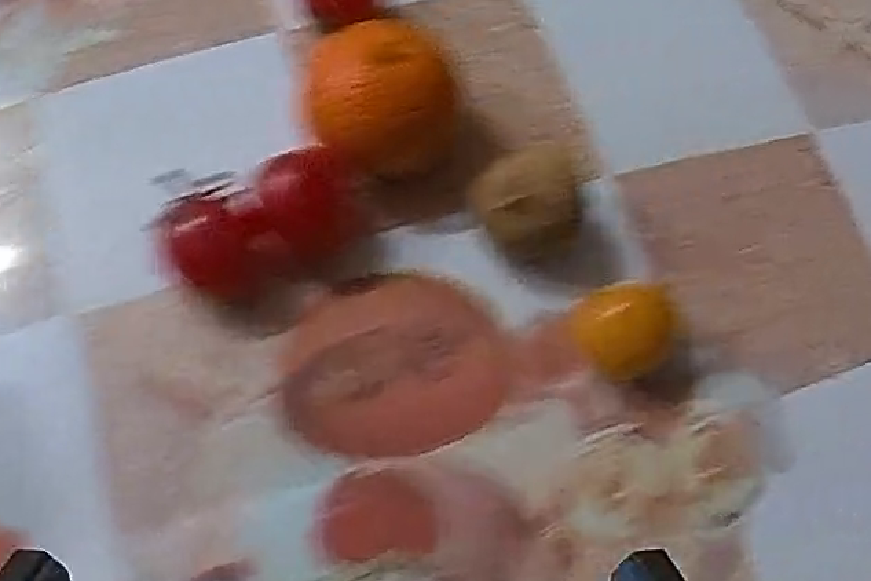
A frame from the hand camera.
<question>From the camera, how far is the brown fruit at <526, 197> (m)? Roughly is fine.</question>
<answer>The depth is 0.17 meters.</answer>
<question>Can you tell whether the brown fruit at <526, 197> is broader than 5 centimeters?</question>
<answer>No.</answer>
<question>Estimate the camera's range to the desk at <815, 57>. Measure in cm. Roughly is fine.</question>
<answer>Somewhere near 21 centimeters.</answer>
